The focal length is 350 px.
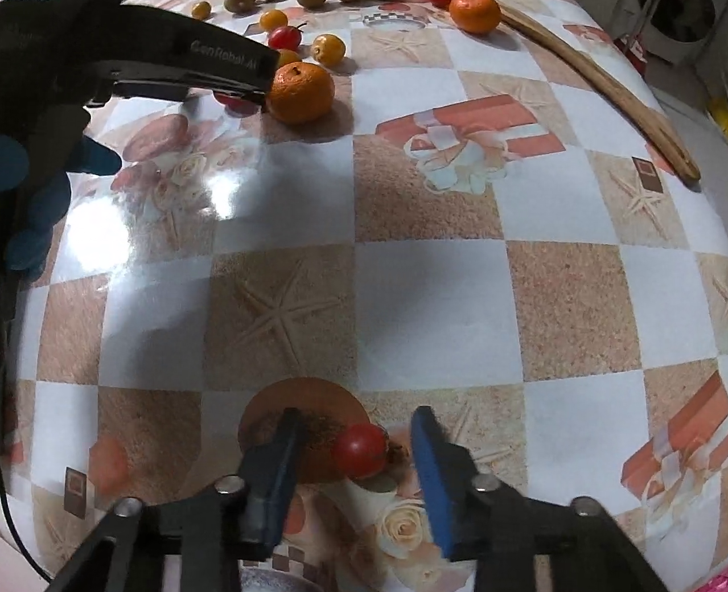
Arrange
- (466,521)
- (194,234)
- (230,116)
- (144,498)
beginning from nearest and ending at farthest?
(466,521)
(144,498)
(194,234)
(230,116)

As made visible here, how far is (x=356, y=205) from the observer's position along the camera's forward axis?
154 millimetres

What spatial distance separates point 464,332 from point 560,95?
0.180m

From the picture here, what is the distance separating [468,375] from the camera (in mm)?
128

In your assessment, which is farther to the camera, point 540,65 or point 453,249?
point 540,65

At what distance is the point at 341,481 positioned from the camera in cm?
11.6

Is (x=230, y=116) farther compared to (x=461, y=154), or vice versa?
(x=230, y=116)

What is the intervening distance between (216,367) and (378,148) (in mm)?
128

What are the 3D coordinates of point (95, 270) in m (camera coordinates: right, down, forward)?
(-0.151, -0.019, 0.156)

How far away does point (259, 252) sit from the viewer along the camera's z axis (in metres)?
0.150

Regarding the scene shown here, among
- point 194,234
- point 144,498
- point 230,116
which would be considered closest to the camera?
point 144,498

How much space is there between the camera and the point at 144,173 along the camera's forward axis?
0.570 feet

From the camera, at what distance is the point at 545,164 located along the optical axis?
0.158 metres

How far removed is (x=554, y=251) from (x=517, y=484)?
10.1 cm

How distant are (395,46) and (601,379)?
0.234 m

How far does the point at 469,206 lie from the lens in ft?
0.496

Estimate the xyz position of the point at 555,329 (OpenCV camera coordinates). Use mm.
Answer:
(81, 12, 131)

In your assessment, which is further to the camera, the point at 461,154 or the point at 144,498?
the point at 461,154

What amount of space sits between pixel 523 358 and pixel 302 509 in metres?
0.105

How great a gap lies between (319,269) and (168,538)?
11.4cm

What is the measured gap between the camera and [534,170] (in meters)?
0.157

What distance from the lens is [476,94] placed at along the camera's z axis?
0.177m

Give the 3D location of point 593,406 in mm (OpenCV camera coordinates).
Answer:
(98, 44, 119)
